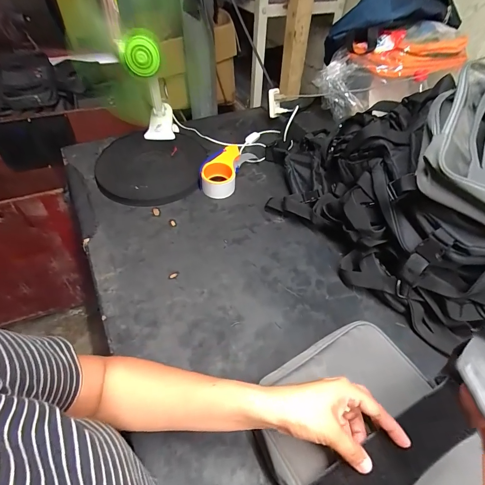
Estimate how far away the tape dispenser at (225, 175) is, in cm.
76.4
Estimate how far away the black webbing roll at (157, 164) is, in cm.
77.8
